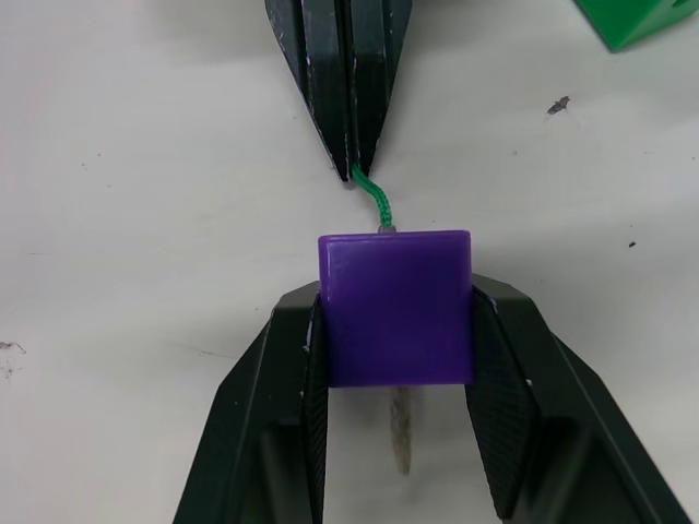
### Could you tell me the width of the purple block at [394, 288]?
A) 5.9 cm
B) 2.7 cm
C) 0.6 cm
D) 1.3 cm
B) 2.7 cm

